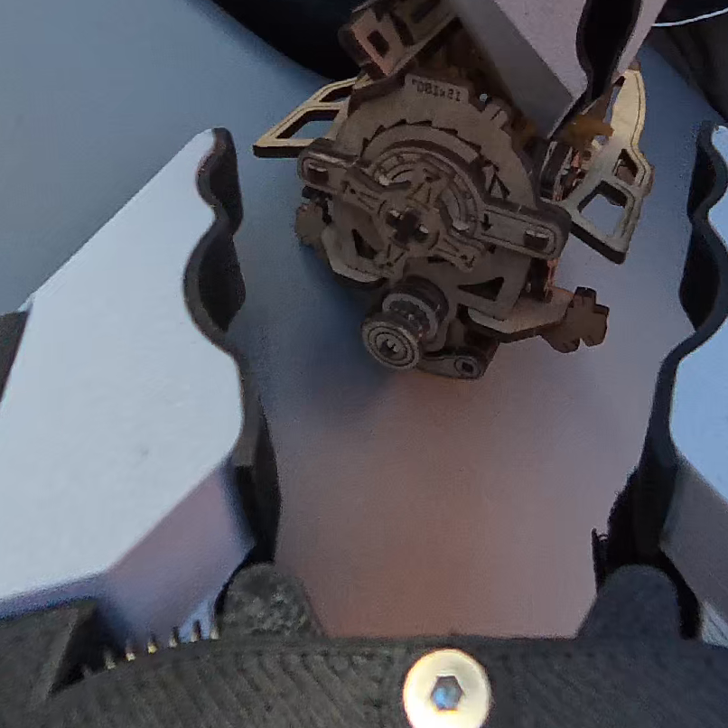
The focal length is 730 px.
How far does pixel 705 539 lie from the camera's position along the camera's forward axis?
70 mm

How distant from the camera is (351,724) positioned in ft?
0.186

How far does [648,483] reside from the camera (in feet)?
0.252

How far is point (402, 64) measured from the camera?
0.123 meters

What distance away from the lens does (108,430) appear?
8.2 centimetres
